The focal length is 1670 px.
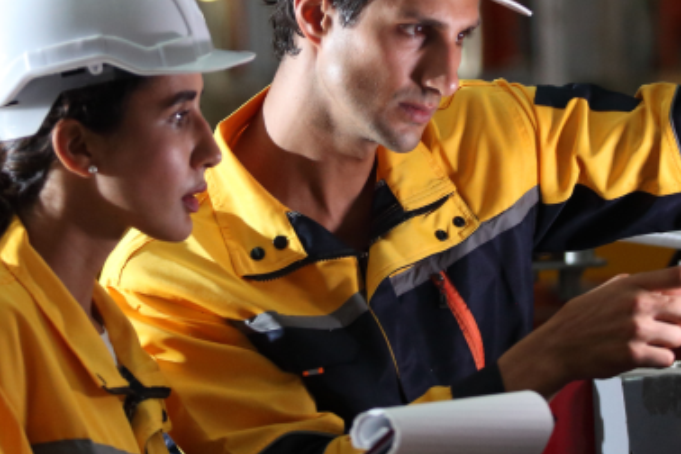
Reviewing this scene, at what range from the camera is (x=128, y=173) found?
1604 mm

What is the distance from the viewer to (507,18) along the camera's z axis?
12547 millimetres

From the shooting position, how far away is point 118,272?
1912 mm

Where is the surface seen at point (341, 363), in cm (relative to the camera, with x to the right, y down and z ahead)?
(0, 15, 191)

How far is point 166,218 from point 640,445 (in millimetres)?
774

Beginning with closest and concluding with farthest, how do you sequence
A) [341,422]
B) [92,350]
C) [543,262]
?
[92,350] < [341,422] < [543,262]

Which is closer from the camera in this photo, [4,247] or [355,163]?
[4,247]

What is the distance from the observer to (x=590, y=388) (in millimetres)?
2201

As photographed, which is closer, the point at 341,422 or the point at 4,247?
the point at 4,247

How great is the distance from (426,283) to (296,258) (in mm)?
183

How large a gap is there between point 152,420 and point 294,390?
0.28m

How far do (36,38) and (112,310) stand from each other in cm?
28

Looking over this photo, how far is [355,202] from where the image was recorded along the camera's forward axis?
2.05m

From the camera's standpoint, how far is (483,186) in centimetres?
207

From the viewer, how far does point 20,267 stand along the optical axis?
1.54 metres

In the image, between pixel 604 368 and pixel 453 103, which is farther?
pixel 453 103

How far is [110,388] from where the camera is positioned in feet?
5.13

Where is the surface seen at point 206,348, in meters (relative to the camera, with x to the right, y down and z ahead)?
(-0.15, 0.14, 1.90)

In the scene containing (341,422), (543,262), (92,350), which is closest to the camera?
(92,350)

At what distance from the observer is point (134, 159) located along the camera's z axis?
5.27 ft

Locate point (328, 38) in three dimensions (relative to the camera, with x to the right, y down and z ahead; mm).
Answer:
(-14, -222, 1972)

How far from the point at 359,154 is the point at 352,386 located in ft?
0.94

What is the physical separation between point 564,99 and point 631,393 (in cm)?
39
